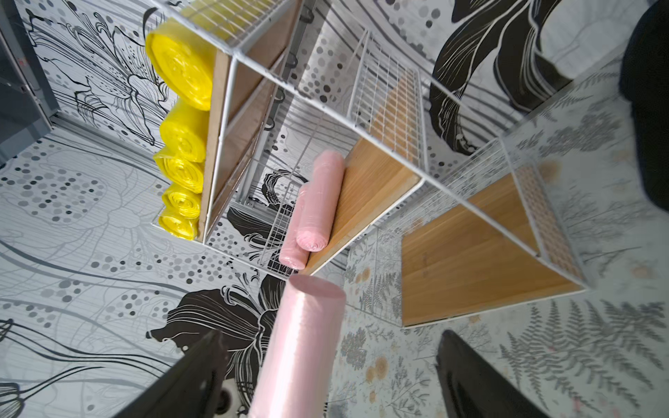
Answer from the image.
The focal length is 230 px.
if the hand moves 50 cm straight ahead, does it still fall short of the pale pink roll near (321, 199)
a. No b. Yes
a

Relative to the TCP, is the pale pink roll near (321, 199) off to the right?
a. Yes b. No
b

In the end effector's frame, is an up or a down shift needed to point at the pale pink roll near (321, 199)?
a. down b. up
a

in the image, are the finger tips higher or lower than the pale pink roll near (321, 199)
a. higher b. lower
b

